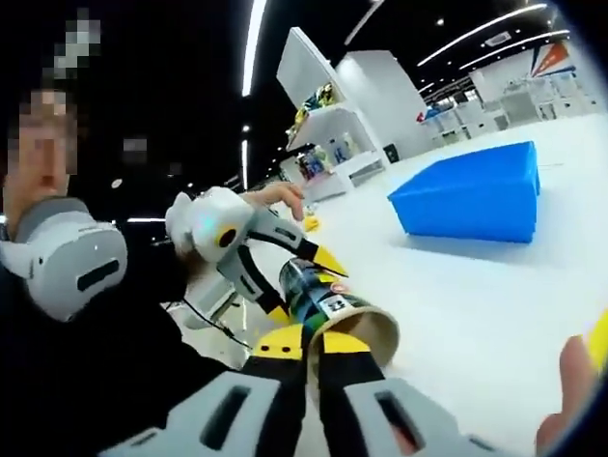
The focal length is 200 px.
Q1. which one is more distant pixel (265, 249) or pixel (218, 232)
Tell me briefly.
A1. Of pixel (265, 249) and pixel (218, 232), the more remote from the camera is pixel (265, 249).

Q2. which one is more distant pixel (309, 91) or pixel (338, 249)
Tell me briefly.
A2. Of pixel (309, 91) and pixel (338, 249), the more remote from the camera is pixel (309, 91).

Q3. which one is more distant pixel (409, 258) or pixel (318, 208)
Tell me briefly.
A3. Of pixel (409, 258) and pixel (318, 208), the more remote from the camera is pixel (318, 208).

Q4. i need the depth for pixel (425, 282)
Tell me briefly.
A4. Pixel (425, 282) sits 7.6 inches from the camera.

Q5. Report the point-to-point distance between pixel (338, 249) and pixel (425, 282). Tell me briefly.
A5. The estimated distance from pixel (425, 282) to pixel (338, 249) is 9.8 inches.

